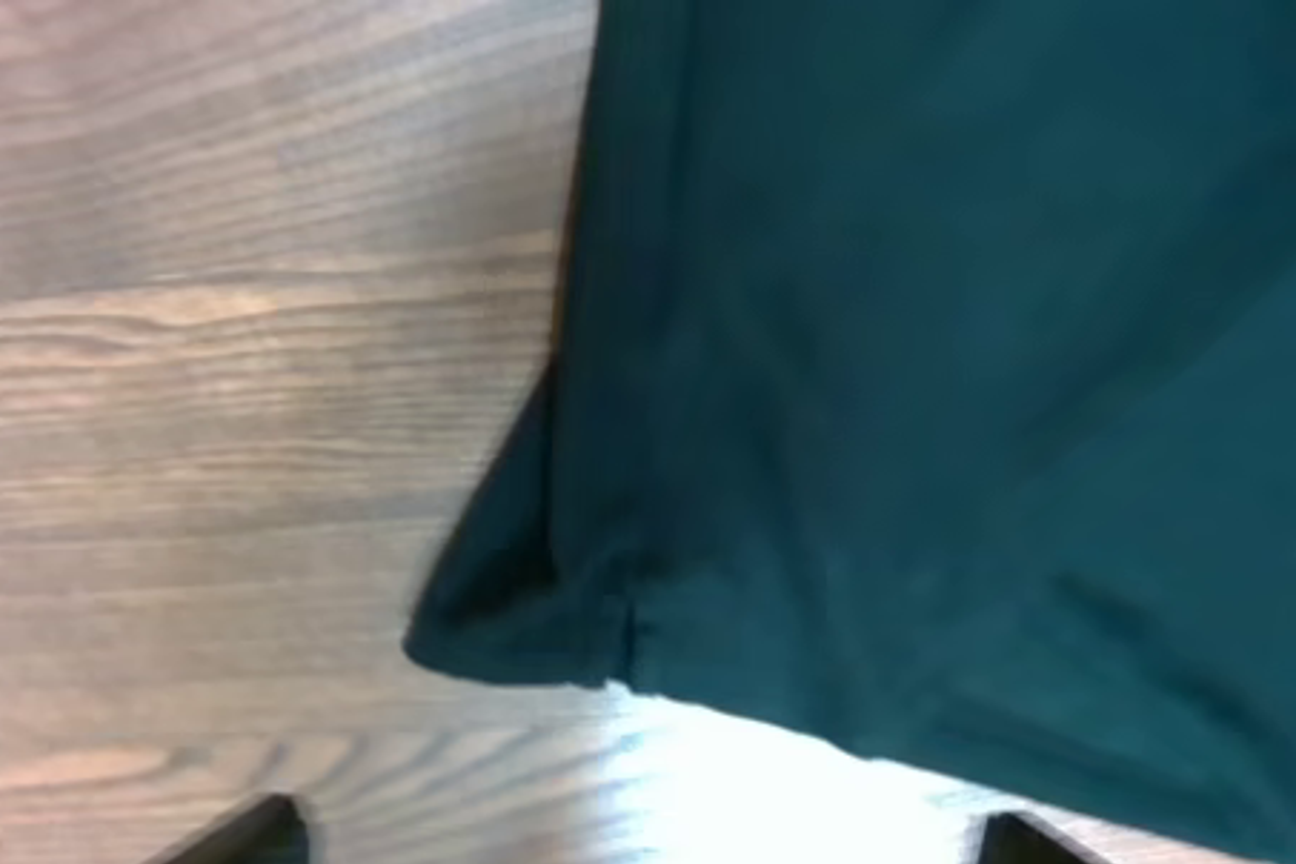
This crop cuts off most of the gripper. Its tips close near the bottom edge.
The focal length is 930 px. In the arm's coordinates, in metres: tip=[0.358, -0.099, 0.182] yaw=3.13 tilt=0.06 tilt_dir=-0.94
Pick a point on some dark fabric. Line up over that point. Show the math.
Dark fabric: pixel (1022, 482)
Where the gripper would land: (670, 376)
Gap right in the picture ~ 0.106 m
Gap up in the picture ~ -0.030 m
Picture right, in the arm's axes = (cos(yaw), sin(yaw)) = (cos(3.13), sin(3.13)) = (-1.000, 0.012)
Picture up, in the arm's axes = (-sin(yaw), cos(yaw)) = (-0.012, -1.000)
Move = gap right * picture right + gap up * picture up = 0.106 * (-1.000, 0.012) + (-0.030) * (-0.012, -1.000) = (-0.106, 0.031) m
New position = tip + move = (0.358, -0.099) + (-0.106, 0.031) = (0.252, -0.068) m
Distance to move = sqrt((-0.106)**2 + 0.031**2) = 0.110 m
Lined up before the move (within 0.02 m)? 0.110 >= 0.02, so no
